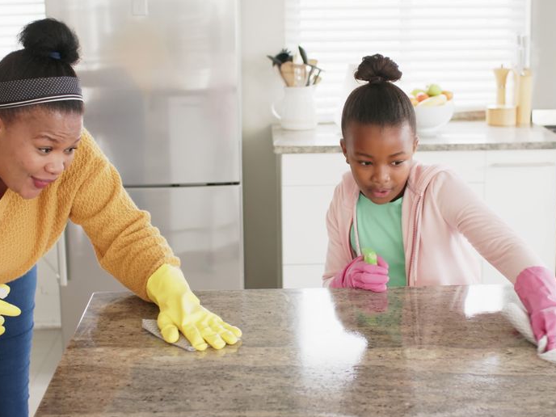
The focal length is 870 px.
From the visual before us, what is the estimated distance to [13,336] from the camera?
1.96 metres

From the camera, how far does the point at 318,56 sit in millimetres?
3792

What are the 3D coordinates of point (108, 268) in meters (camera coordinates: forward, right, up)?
(1.78, -0.35, -0.12)

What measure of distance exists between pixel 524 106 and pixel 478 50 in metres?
0.34

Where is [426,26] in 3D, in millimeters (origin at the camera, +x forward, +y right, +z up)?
(3777, 642, 790)

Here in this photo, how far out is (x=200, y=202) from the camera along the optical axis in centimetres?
322

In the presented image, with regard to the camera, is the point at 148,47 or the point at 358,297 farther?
the point at 148,47

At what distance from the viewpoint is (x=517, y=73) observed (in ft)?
12.0

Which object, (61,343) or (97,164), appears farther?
(61,343)

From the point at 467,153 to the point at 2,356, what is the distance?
6.29ft

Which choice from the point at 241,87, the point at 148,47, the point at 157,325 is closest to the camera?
the point at 157,325

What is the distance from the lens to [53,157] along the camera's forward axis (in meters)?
1.55

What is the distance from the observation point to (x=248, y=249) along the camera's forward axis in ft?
12.7

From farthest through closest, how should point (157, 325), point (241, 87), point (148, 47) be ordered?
1. point (241, 87)
2. point (148, 47)
3. point (157, 325)

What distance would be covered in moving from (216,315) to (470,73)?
8.52ft

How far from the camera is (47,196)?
1777 millimetres

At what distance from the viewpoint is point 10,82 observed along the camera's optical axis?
151cm

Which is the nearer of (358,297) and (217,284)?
(358,297)

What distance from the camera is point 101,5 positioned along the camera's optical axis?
306cm

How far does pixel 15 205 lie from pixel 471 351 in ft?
3.14

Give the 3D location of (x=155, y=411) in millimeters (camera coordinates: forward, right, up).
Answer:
(1197, -170, -282)

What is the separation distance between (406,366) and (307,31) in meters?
2.63

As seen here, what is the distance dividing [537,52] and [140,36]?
5.74 ft
